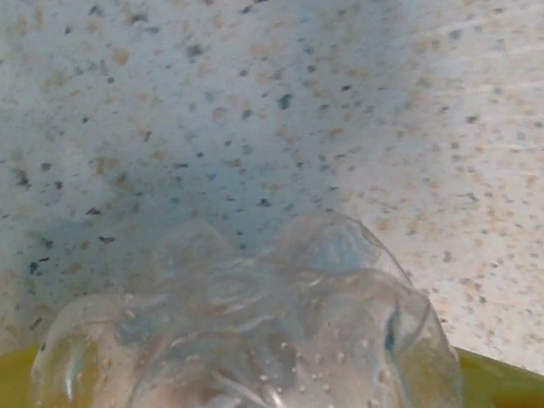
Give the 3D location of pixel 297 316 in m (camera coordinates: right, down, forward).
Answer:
(0.004, 0.016, 0.069)

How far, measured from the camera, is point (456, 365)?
0.079 m

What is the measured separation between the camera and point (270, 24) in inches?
4.70

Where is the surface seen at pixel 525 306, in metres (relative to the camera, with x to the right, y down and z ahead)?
(0.097, 0.039, 0.186)

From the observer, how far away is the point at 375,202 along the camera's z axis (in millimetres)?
143

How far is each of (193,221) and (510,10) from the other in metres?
0.137

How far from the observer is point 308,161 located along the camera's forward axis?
129 millimetres

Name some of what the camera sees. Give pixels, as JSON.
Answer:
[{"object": "clear bottle", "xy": [245, 367]}]

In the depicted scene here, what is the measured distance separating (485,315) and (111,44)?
0.154 metres

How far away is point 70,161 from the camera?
97 mm

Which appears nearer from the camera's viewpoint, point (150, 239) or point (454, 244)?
point (150, 239)

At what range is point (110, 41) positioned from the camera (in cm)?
9.9

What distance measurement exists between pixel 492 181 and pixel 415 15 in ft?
0.214

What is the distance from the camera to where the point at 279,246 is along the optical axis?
0.125 meters

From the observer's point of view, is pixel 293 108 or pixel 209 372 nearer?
pixel 209 372

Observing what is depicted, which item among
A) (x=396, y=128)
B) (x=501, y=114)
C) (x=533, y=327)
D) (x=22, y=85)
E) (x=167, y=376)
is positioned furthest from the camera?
(x=533, y=327)

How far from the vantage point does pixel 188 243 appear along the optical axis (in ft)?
0.356

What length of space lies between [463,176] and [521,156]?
3.2 centimetres
